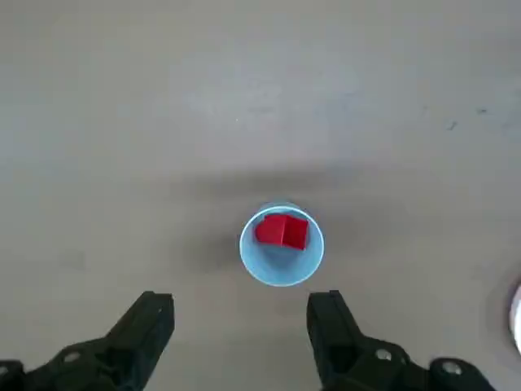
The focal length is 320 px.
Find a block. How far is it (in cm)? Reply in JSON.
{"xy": [282, 231], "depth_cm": 31.0}
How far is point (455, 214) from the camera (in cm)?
36.0
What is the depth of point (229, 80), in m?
0.336
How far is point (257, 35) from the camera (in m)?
0.327
